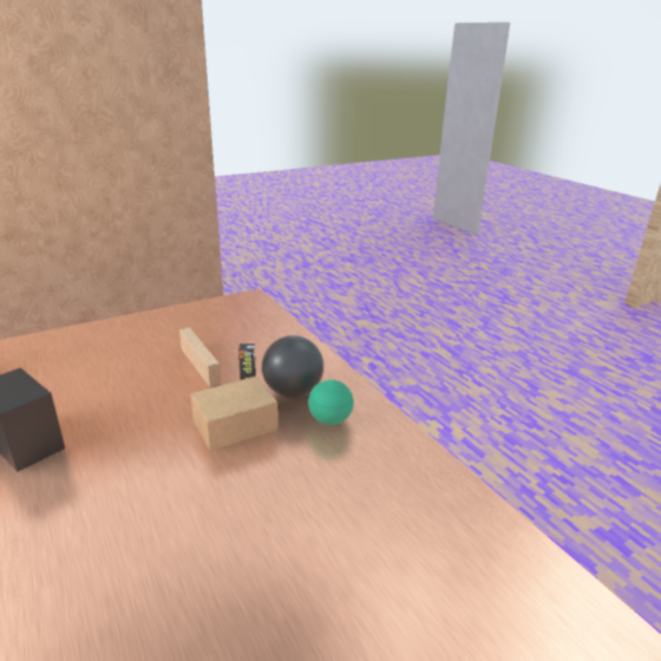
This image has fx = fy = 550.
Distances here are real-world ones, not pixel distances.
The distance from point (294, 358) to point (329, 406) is 64 mm.
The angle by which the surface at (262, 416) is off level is 90 degrees.
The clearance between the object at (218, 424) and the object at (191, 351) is 51 mm.
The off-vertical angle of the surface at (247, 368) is 0 degrees.
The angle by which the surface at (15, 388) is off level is 0 degrees.
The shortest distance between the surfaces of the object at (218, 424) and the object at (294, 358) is 8 mm.
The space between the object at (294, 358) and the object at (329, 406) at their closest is 9 mm.
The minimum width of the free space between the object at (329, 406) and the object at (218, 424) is 32 mm.
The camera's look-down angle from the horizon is 28 degrees.
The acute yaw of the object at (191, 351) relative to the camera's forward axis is 32 degrees.
